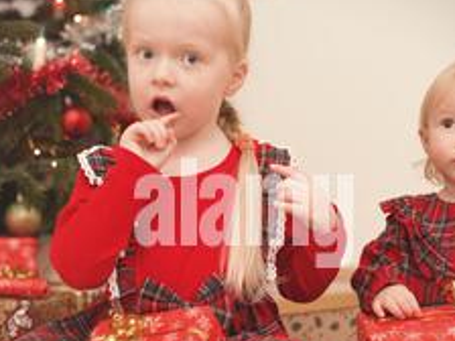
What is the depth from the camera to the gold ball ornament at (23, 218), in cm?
173.7
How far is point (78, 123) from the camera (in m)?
1.721
